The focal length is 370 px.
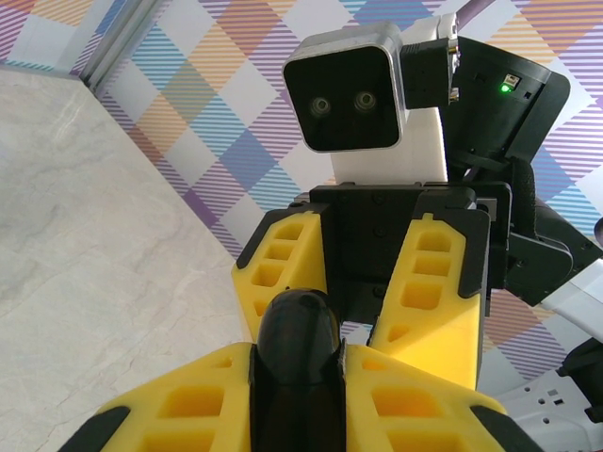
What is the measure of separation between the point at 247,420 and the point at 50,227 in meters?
0.48

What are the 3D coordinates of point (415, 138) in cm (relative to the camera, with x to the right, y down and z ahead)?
(5.0, -3.7, 15.5)

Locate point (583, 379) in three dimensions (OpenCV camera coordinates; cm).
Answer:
(28.7, 15.3, 36.6)

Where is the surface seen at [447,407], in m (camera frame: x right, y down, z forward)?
(0.025, 0.030, 0.060)

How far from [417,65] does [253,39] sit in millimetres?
618

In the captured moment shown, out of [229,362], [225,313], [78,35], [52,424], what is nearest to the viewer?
[229,362]

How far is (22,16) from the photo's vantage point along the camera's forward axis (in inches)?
21.66

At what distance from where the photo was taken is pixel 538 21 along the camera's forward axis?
53.8cm

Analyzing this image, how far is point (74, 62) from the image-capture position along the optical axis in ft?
2.28

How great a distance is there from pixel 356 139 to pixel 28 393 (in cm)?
35.7

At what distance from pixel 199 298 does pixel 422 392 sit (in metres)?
0.52

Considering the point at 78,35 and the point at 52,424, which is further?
the point at 78,35

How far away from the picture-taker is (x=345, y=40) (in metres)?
0.13

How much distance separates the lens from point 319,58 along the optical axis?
0.13 meters

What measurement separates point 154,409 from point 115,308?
0.43 m

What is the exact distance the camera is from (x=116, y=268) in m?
0.47

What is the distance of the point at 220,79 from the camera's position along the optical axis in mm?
698

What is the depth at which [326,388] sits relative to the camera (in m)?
0.07

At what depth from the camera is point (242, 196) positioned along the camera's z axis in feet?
2.44

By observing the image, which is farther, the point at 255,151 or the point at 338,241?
the point at 255,151

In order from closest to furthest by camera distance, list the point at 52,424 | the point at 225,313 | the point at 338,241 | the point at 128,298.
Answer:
1. the point at 338,241
2. the point at 52,424
3. the point at 128,298
4. the point at 225,313

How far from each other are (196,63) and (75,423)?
61.5 cm

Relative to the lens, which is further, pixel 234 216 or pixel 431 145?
pixel 234 216
